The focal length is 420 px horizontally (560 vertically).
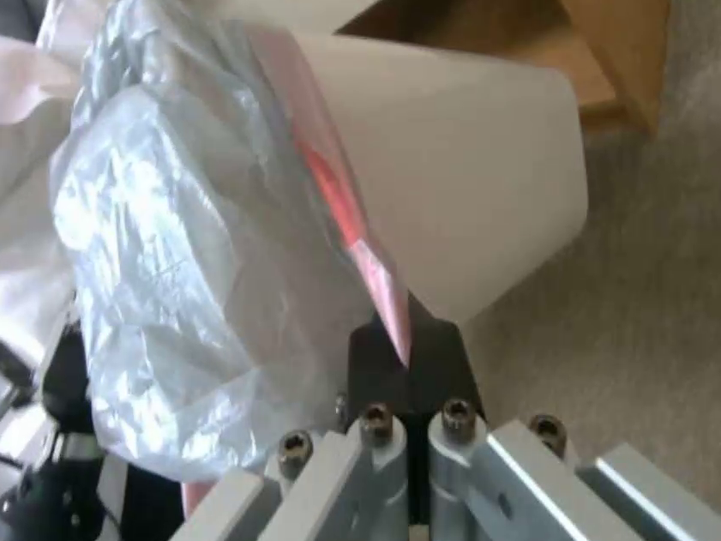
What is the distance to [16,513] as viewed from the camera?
0.976 feet

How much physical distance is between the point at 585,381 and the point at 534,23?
32.6cm

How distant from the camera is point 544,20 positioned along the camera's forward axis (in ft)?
1.63

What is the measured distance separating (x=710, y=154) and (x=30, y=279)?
695 mm

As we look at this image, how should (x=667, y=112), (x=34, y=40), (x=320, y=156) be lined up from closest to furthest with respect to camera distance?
(x=320, y=156)
(x=667, y=112)
(x=34, y=40)

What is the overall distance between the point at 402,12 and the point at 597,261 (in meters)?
0.47

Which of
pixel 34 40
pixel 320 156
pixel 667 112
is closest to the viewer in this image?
pixel 320 156

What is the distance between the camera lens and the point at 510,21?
53.8 centimetres

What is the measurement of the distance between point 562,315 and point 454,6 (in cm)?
38.4

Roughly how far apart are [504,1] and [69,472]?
611 mm

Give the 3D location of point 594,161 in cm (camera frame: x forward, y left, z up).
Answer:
(48.3, -27.6, 9.6)

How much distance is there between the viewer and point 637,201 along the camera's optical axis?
43.8 cm

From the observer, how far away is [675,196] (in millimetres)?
412

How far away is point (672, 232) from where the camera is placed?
1.335 ft

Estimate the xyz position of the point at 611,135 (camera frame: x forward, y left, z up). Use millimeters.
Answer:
(472, -290, 117)

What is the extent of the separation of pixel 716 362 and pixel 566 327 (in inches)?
5.32

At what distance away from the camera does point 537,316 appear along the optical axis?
492mm

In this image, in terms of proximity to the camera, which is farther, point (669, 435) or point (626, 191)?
point (626, 191)

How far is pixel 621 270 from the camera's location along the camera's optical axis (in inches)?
17.11

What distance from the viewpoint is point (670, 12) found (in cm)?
45.1

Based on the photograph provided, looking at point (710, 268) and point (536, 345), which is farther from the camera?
point (536, 345)

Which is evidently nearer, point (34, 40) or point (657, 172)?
point (657, 172)

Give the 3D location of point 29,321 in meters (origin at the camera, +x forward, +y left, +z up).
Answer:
(0.436, 0.345, -0.040)
